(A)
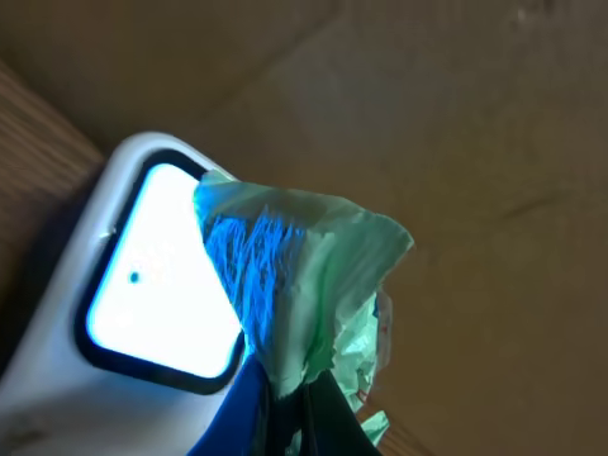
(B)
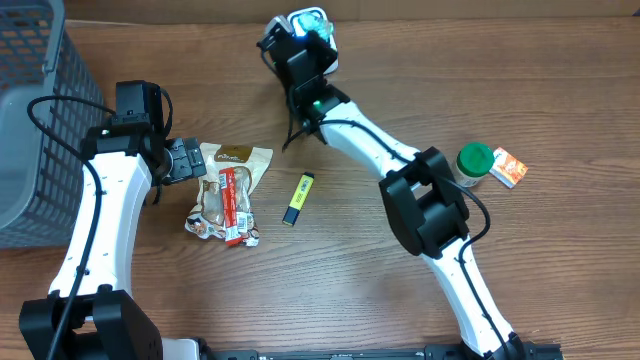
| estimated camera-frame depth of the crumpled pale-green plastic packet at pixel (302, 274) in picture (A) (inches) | 3.2 |
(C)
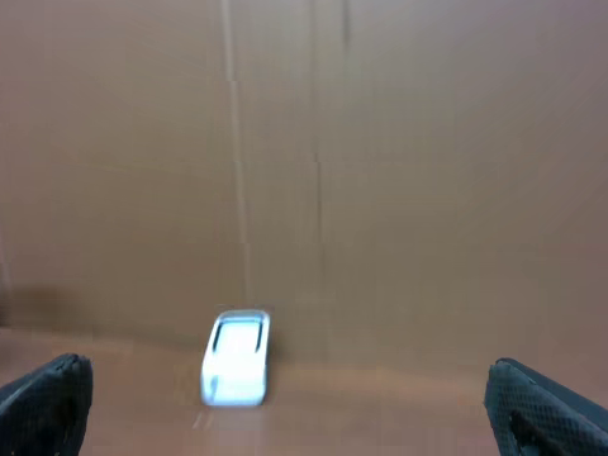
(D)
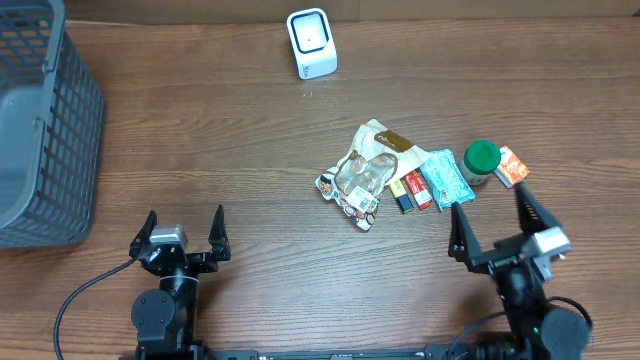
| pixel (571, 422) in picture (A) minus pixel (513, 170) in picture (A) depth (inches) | 5.4 |
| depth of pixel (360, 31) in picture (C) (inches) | 23.4 |
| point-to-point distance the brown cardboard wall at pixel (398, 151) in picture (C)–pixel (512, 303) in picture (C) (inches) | 10.7 |
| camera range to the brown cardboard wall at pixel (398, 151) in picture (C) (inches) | 23.9 |
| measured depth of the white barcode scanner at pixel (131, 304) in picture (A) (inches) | 5.6 |
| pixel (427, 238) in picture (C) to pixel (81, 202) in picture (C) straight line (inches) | 26.4 |
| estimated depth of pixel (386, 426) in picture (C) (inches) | 20.6 |
